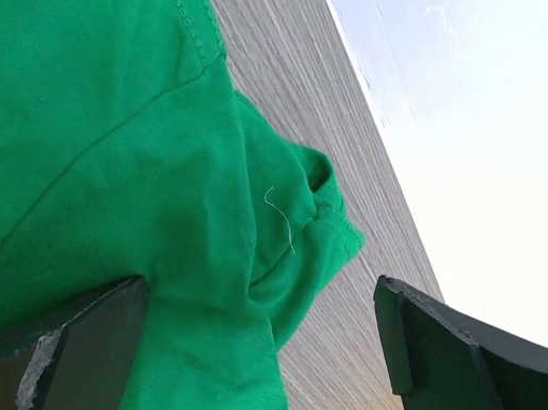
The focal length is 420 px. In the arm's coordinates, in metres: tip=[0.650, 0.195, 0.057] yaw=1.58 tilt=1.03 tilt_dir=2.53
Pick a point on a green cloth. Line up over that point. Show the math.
Green cloth: pixel (95, 154)
Spot straight below the gripper: (229, 283)
Error right in the image: about -0.048 m
Error up in the image: about 0.045 m
Image right, in the arm's axes = (cos(yaw), sin(yaw)) = (cos(1.58), sin(1.58)) = (-0.009, 1.000)
Image up, in the arm's axes = (-sin(yaw), cos(yaw)) = (-1.000, -0.009)
Move = error right * image right + error up * image up = -0.048 * (-0.009, 1.000) + 0.045 * (-1.000, -0.009) = (-0.045, -0.048) m
New position = tip + move = (0.650, 0.195) + (-0.045, -0.048) = (0.605, 0.147) m
Length of the move = sqrt((-0.045)^2 + (-0.048)^2) = 0.066 m
Already lined up (within 0.02 m)? 0.066 >= 0.02, so no
